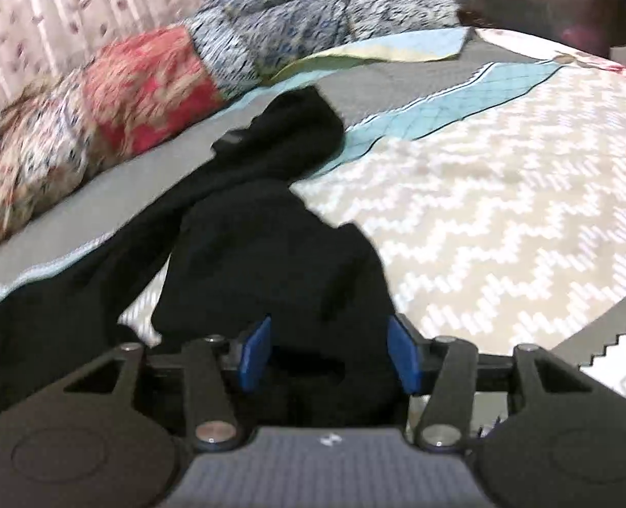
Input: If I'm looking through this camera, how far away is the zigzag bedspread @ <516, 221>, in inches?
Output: 8.0
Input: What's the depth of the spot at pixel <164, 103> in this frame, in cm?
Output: 52.8
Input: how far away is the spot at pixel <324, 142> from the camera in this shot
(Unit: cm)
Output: 32.2
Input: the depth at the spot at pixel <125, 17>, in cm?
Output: 88.7
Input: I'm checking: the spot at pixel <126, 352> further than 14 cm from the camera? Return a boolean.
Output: false
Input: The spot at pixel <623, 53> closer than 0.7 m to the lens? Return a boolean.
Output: true
